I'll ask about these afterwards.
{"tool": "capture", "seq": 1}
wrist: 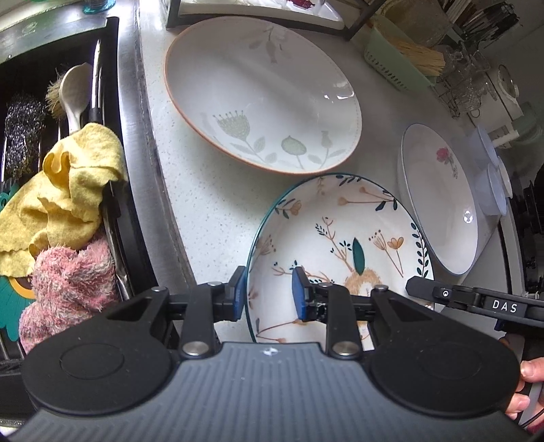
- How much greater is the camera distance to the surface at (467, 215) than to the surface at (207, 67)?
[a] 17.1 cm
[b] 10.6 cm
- [b] 10.6 cm
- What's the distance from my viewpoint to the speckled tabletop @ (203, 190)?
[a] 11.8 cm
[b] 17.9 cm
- [b] 17.9 cm
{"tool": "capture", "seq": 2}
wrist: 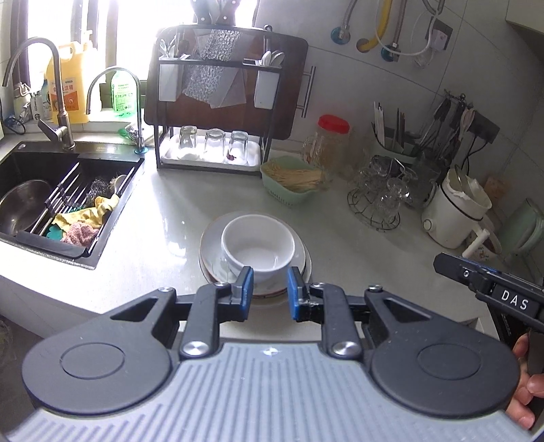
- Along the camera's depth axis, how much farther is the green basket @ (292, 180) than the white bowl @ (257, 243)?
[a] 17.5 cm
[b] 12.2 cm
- [b] 12.2 cm
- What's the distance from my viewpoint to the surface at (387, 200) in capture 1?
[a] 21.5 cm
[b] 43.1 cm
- [a] 21.5 cm
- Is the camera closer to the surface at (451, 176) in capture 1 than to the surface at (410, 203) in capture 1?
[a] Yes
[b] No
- [b] No
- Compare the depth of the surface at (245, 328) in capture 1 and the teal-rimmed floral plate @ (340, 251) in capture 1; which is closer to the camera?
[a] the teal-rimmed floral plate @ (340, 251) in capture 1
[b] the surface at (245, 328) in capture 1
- [b] the surface at (245, 328) in capture 1
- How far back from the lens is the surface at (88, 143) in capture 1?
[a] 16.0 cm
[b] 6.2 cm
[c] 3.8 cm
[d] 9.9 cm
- [a] 16.0 cm
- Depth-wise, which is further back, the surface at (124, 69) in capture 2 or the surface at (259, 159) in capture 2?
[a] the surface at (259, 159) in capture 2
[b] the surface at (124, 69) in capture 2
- [a] the surface at (259, 159) in capture 2
